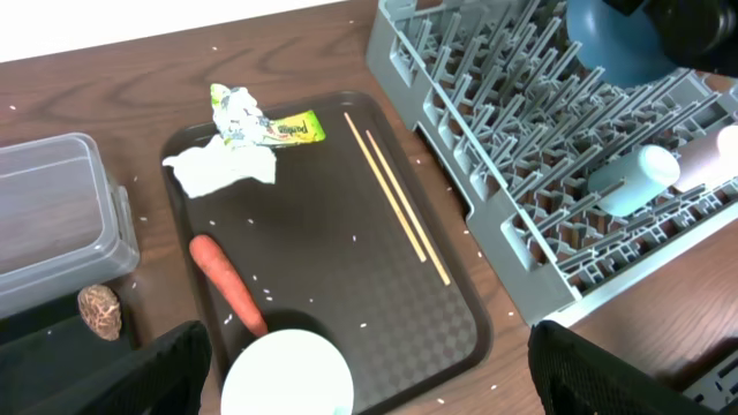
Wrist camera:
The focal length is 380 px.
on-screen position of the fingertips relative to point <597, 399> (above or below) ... Above
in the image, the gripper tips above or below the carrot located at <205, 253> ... Below
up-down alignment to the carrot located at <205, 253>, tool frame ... 15 cm down
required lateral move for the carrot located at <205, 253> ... Left
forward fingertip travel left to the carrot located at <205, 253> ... 27 cm
